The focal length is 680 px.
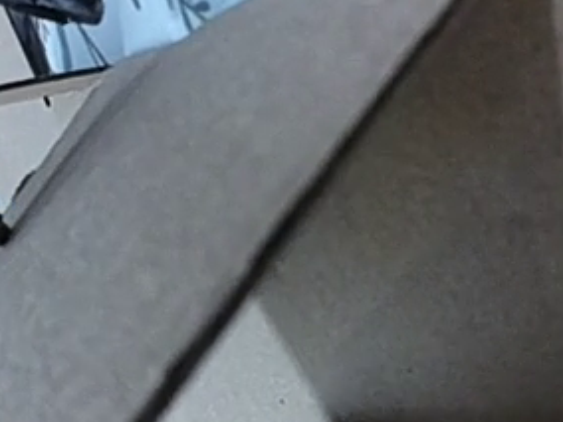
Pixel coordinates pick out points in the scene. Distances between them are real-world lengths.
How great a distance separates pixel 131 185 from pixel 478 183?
0.035 m

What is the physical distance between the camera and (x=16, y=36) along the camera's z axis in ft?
0.659

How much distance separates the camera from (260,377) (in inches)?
4.30

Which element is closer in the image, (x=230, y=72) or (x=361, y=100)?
(x=361, y=100)

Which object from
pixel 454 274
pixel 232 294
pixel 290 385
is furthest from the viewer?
pixel 290 385

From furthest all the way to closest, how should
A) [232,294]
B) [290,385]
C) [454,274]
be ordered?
[290,385] > [454,274] > [232,294]

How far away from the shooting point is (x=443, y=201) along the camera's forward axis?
0.064 metres

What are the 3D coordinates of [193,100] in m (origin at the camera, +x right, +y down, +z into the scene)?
(-0.009, -0.012, 0.071)

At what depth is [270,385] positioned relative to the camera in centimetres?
10.8

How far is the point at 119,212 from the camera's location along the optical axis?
6.7 centimetres

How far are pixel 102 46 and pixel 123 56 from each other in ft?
0.040

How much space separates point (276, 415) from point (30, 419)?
60mm

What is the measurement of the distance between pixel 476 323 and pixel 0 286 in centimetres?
6.0

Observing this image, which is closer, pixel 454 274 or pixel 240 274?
pixel 240 274

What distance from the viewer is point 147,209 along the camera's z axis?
0.207 feet

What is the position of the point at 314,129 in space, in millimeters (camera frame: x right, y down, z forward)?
(2, -6, 50)

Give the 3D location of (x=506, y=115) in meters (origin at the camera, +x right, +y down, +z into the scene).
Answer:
(0.019, -0.008, 0.054)

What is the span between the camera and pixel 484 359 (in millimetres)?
65

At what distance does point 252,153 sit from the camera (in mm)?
54

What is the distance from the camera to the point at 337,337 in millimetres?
87

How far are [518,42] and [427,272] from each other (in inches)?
1.07

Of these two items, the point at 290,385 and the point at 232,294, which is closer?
the point at 232,294
